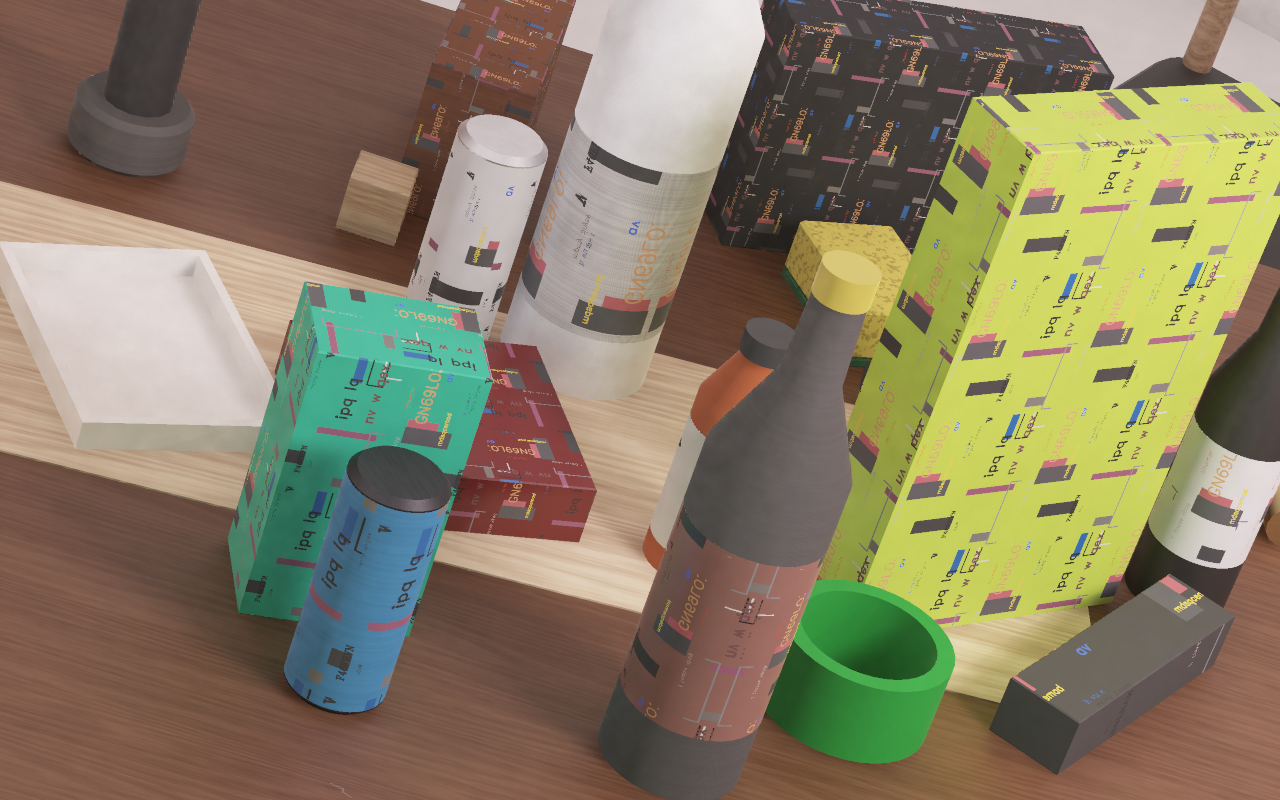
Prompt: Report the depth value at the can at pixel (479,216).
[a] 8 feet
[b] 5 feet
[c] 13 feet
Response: a

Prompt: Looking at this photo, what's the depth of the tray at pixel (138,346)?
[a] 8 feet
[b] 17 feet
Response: a

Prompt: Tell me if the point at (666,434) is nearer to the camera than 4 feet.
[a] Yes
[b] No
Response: b

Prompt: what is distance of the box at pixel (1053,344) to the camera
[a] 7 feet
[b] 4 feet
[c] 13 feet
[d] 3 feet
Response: a

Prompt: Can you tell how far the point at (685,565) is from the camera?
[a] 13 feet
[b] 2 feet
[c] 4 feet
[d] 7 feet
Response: d

